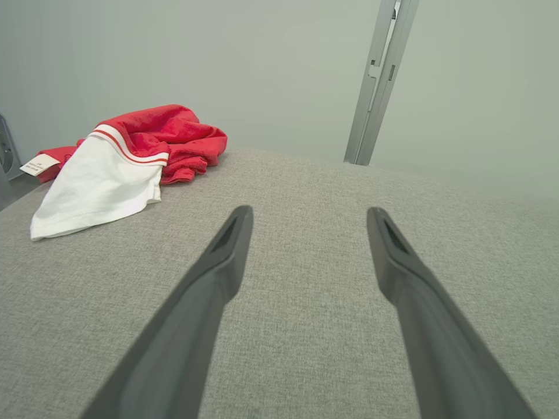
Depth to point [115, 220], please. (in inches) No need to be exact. Roughly 11 in from the viewpoint.
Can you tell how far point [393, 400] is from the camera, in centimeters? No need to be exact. The depth is 17 cm.
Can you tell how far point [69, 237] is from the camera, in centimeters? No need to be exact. Roughly 26 cm from the viewpoint.
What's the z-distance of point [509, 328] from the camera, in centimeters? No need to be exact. Estimated at 22 cm.
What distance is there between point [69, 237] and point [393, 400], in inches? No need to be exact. My estimate is 11 in.
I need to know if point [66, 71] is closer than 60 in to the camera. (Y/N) Y.
